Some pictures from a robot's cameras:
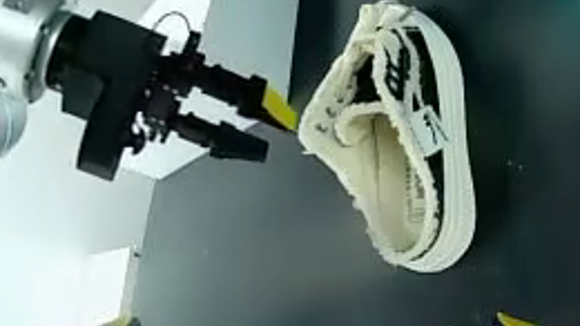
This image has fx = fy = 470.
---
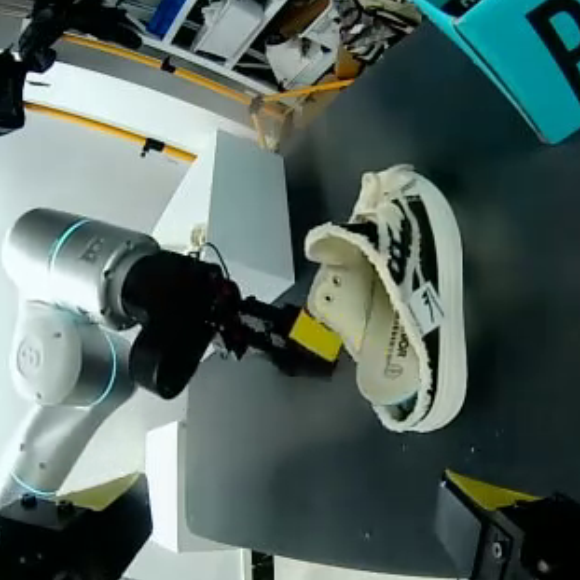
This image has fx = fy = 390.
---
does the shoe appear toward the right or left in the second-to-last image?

Right.

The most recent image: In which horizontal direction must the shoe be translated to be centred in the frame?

Left.

